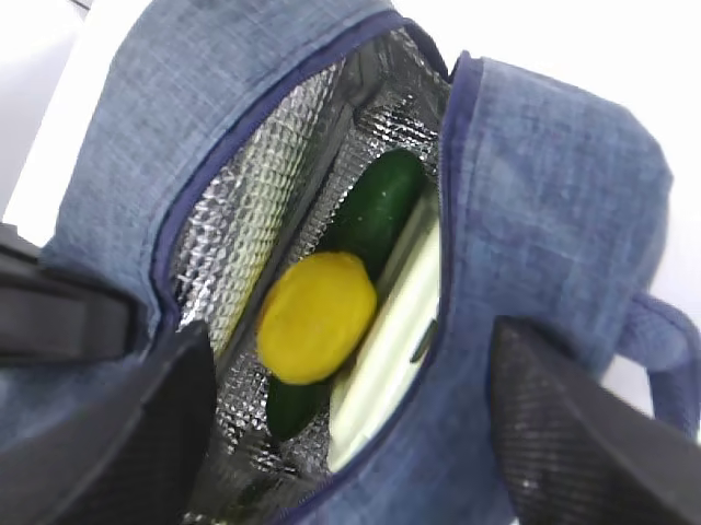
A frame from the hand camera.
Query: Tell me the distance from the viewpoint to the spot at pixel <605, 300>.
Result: It's about 4.6 inches away.
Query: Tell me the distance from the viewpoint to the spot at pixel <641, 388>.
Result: It's about 9.9 inches away.
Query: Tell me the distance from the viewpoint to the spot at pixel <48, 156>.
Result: It's about 21.2 inches away.
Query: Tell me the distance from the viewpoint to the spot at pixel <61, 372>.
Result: It's about 7.0 inches away.
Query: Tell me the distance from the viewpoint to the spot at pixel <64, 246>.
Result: It's about 6.3 inches away.
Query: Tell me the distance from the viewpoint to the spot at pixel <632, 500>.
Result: It's about 2.5 inches away.
